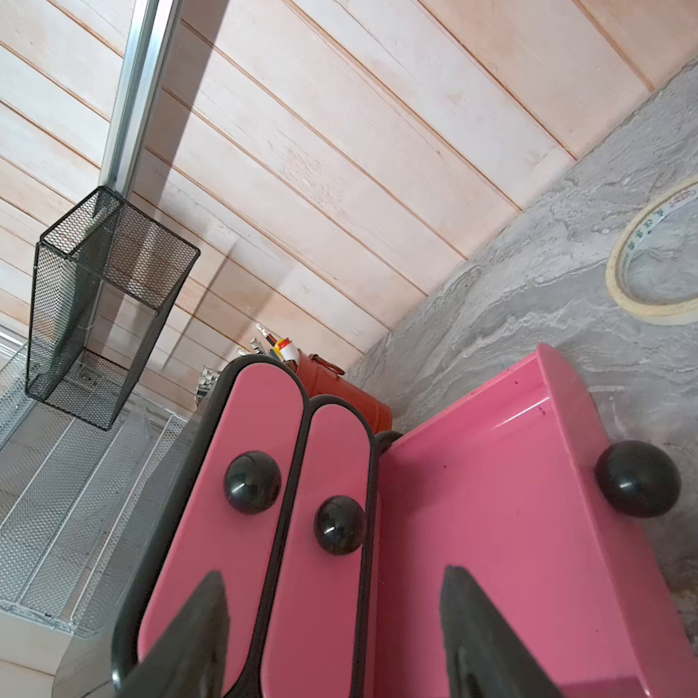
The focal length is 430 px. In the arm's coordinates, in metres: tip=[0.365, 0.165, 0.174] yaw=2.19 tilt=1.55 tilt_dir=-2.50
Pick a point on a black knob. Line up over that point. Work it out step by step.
Black knob: pixel (251, 479)
Where the gripper would land: below the picture
Error right in the picture ~ -0.083 m
Error up in the picture ~ 0.104 m
Picture right, in the arm's axes = (cos(yaw), sin(yaw)) = (cos(2.19), sin(2.19)) = (-0.580, 0.814)
Picture up, in the arm's axes = (-sin(yaw), cos(yaw)) = (-0.814, -0.580)
Move = error right * picture right + error up * picture up = -0.083 * (-0.580, 0.814) + 0.104 * (-0.814, -0.580) = (-0.037, -0.128) m
Goal = tip + move = (0.365, 0.165) + (-0.037, -0.128) = (0.328, 0.037) m
Length of the move = sqrt((-0.037)**2 + (-0.128)**2) = 0.133 m
Lined up before moving (within 0.02 m)? 0.133 >= 0.02, so no
